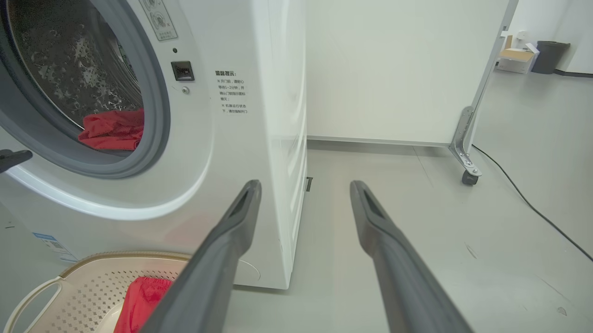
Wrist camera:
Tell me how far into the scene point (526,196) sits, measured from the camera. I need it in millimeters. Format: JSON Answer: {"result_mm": 713}
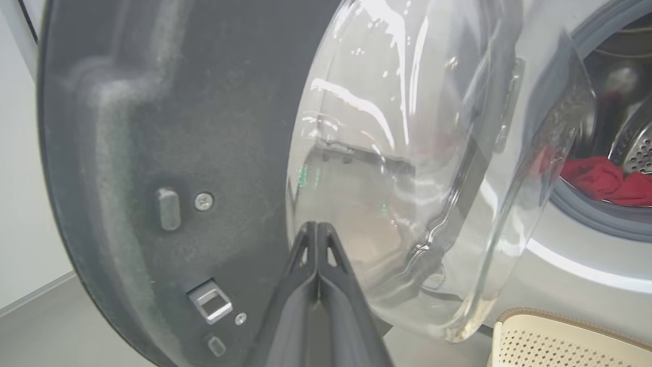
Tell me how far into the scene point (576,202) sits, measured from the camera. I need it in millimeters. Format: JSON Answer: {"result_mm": 404}
